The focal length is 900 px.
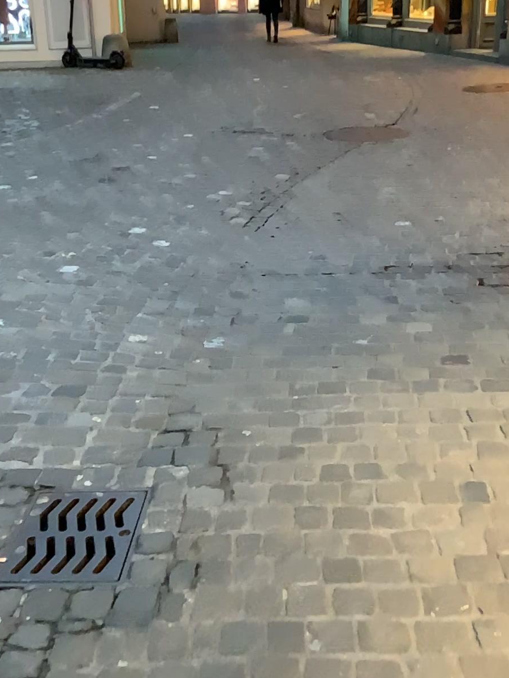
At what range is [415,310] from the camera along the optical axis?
11.3 feet

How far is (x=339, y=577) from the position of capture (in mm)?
1991

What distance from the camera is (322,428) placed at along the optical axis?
2.63 m

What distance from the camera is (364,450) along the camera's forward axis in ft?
8.21

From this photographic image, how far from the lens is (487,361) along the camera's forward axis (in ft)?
9.76

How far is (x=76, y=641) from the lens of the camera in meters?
1.86

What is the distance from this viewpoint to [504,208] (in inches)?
188

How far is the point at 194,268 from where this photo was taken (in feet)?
13.6

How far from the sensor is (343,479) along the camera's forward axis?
237cm

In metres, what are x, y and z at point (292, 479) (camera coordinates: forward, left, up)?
(2.39, -0.10, -0.37)

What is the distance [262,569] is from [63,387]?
1.20 m

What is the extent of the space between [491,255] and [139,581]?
8.41 feet

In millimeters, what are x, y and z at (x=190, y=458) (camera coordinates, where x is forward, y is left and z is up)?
(2540, 180, -335)

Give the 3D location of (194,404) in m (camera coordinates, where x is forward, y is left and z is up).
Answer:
(2.85, 0.19, -0.20)

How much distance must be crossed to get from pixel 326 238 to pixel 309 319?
44.1 inches
